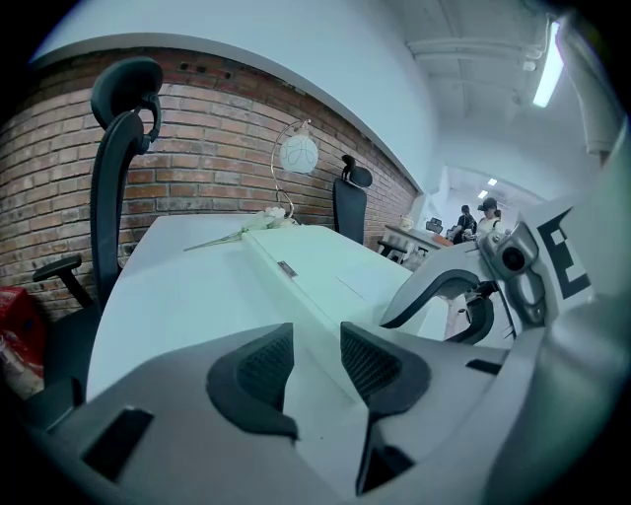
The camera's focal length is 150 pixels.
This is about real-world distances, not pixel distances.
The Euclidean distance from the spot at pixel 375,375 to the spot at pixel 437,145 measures 133 in.
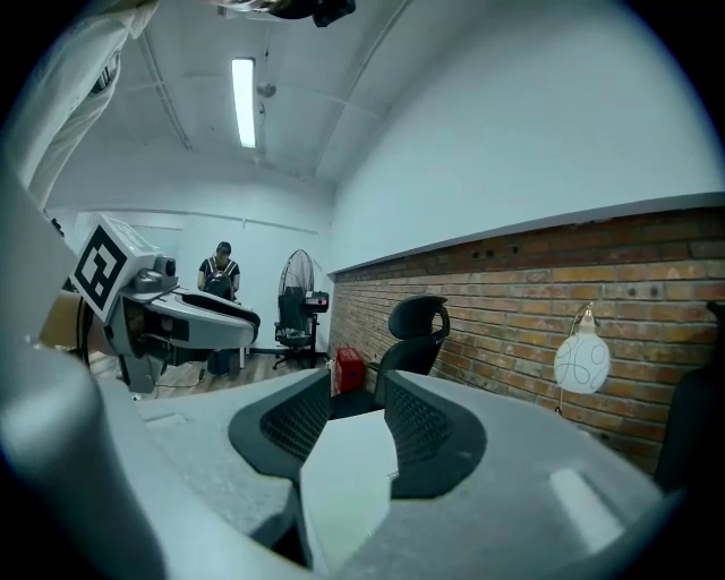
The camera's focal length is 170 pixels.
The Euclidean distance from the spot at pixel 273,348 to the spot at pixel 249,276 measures 46 in.
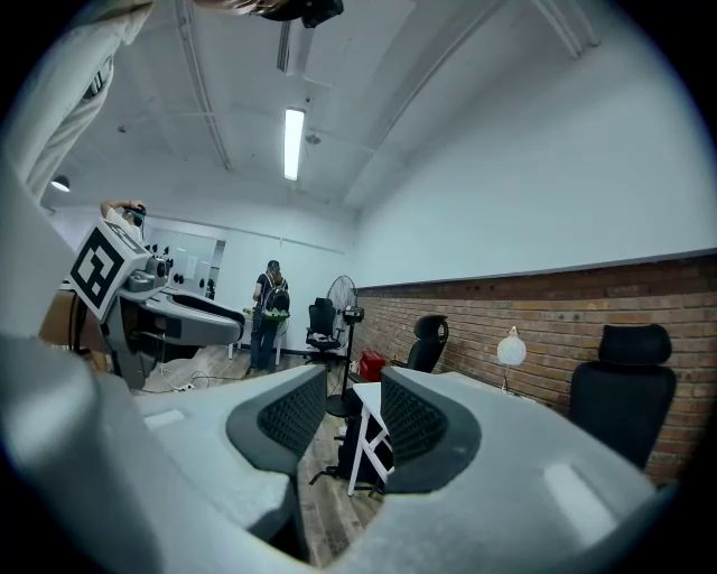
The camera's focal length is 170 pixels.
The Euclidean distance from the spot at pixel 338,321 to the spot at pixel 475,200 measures 107 in.
